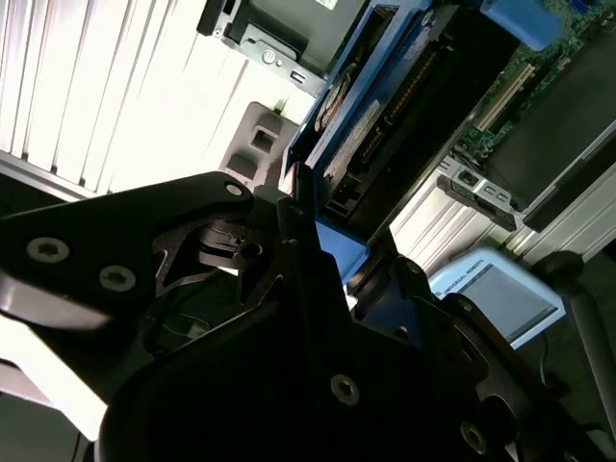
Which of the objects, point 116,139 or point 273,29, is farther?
point 116,139

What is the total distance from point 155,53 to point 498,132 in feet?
1.416

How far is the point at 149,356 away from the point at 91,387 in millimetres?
10

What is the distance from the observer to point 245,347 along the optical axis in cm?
7.4

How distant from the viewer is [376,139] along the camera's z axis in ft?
0.423

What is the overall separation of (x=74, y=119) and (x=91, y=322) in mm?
537

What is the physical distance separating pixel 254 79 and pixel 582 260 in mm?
569

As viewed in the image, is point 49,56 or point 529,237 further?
point 529,237

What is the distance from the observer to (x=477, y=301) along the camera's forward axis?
61.0 cm

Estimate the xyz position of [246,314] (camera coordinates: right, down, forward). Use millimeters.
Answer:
(-13, 18, 83)

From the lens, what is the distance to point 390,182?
0.133m

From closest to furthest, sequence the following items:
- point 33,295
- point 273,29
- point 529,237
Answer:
point 33,295 < point 273,29 < point 529,237

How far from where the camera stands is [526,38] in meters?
0.106

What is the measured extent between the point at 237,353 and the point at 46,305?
33 millimetres

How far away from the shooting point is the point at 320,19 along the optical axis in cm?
29.1

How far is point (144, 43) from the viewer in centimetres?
44.8

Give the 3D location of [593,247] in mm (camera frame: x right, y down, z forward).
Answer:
(445, 29, 584)

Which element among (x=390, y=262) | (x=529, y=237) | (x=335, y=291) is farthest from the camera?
(x=529, y=237)

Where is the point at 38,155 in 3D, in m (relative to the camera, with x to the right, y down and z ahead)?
(-0.375, -0.103, 0.527)

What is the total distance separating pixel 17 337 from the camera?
6.5 centimetres

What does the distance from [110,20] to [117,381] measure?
0.498m

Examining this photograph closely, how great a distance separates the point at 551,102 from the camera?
1.405 feet

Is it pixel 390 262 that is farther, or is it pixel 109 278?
pixel 390 262
